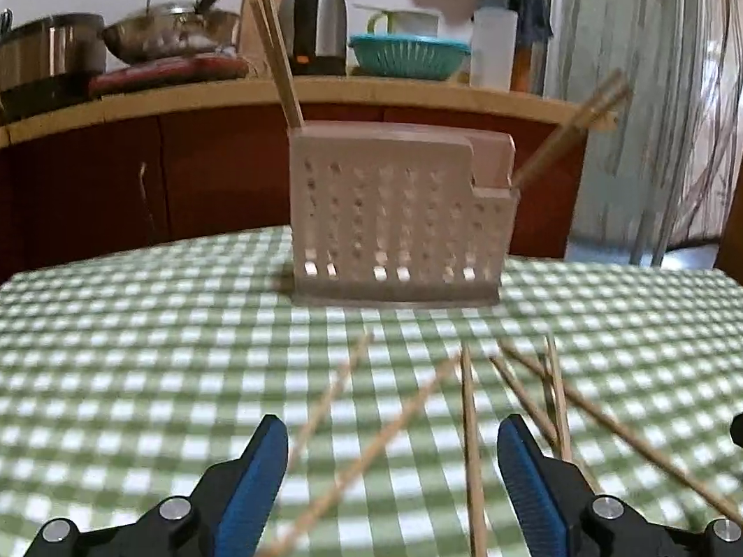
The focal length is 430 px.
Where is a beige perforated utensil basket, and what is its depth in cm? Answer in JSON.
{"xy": [400, 214], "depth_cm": 32.2}
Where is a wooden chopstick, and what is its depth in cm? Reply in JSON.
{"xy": [722, 504], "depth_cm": 18.5}
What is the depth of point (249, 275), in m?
0.403
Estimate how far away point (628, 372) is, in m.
0.305
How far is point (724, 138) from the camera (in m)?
1.486
